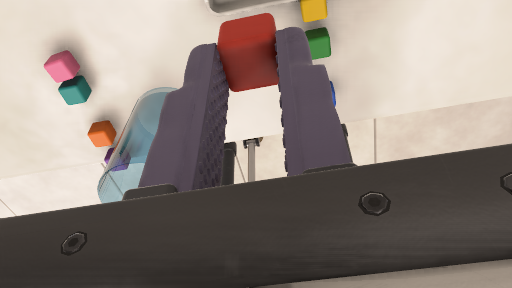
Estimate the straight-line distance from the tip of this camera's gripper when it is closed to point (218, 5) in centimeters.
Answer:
21.8

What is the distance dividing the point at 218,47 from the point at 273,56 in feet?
0.066

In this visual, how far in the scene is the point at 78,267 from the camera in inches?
2.47

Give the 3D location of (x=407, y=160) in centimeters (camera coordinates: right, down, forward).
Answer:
(2.5, 0.3, 6.5)

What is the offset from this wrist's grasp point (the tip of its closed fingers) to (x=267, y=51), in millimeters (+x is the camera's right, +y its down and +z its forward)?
(6, -1, -9)

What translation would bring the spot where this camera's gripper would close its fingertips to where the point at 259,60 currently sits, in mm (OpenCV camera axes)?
(3, 2, -6)

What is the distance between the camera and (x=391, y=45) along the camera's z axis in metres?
0.381

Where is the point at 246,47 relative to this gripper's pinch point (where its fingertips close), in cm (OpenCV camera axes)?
(-0.2, -0.2, -1.0)

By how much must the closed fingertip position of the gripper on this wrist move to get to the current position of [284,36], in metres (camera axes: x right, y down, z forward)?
(0.012, -0.005, -0.013)

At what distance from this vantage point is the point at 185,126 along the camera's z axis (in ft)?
0.351

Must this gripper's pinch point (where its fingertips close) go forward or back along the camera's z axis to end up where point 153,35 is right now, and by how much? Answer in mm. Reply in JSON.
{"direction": "forward", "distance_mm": 225}

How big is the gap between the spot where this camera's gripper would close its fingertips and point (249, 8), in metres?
0.200

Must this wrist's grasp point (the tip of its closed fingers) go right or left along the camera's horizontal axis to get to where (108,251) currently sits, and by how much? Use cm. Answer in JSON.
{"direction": "left", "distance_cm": 2.2}

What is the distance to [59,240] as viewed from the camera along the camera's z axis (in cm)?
6.8

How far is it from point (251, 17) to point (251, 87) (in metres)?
0.027

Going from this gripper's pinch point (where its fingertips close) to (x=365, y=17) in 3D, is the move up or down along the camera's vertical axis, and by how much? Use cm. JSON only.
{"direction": "up", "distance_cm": 8.5}

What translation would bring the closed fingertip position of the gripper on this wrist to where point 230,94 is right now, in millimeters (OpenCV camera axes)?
(-26, -21, 270)

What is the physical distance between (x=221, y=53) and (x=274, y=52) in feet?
0.063

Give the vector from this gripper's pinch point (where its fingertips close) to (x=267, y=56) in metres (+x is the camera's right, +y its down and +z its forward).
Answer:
(0.006, 0.001, -0.007)

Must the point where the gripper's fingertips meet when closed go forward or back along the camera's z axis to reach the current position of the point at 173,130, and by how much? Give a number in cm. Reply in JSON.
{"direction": "back", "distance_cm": 4.2}
